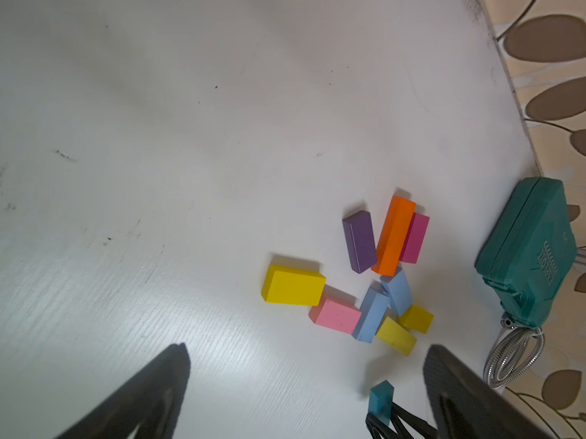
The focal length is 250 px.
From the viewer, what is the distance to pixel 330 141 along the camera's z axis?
235 mm

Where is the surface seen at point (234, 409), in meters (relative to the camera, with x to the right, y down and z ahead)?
(-0.058, 0.181, 0.253)

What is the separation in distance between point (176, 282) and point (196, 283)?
15 millimetres

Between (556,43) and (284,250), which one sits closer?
(284,250)

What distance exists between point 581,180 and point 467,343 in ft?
1.222

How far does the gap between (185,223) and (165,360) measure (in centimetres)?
12.6

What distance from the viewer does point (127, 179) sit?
176mm

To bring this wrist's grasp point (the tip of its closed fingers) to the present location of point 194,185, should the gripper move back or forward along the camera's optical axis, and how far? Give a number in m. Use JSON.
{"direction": "forward", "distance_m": 0.099}

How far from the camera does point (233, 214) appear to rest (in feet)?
0.692

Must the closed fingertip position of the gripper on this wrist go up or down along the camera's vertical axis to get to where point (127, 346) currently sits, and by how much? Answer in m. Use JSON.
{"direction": "down", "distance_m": 0.042}

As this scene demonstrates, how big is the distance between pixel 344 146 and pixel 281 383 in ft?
0.815

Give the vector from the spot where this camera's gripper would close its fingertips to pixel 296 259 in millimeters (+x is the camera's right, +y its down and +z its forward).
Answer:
(-1, -13, 151)

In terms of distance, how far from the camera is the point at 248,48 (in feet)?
0.624

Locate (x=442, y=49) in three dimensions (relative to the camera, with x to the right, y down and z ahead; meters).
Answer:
(0.176, -0.186, 0.274)

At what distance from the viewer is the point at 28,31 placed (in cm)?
14.4

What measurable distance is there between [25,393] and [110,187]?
0.473ft

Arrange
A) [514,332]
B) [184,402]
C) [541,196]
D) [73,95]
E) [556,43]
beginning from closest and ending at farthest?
[73,95] → [184,402] → [556,43] → [541,196] → [514,332]

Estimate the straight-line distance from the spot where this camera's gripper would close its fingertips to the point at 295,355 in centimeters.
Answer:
19.9

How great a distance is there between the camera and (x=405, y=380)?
38.1cm

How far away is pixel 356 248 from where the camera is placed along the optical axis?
260 mm

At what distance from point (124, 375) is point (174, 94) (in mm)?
205

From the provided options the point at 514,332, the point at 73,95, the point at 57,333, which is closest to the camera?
the point at 73,95

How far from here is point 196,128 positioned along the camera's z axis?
18.7 cm

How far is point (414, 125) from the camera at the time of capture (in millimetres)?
278

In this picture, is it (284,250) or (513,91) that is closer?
(284,250)

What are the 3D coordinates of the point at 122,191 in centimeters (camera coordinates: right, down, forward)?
(-11.7, -1.8, 17.6)

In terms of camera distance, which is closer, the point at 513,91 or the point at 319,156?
the point at 319,156
